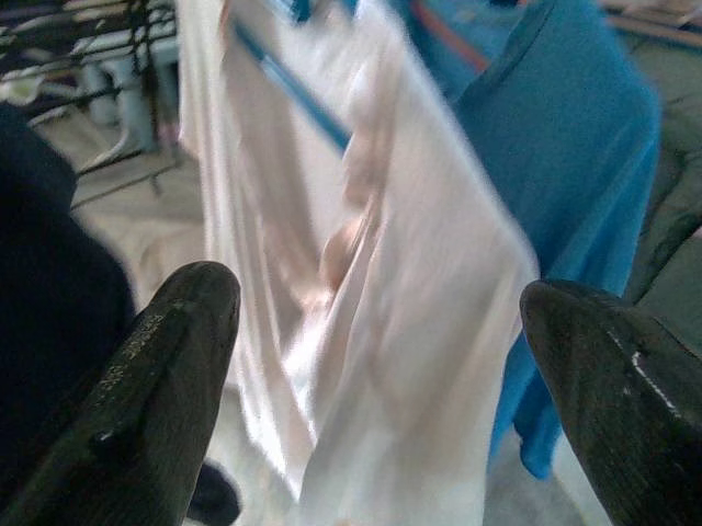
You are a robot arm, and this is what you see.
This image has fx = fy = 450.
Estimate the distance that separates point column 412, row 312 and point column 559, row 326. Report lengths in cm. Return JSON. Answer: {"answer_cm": 12.8}
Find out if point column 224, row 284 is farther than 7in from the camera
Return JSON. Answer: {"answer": false}
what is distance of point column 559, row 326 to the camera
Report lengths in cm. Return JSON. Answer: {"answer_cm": 8.7}
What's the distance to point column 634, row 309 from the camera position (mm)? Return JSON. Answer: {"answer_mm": 77}
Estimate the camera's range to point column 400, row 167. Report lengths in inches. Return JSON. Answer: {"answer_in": 7.5}
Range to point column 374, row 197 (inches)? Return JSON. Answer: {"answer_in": 8.1}
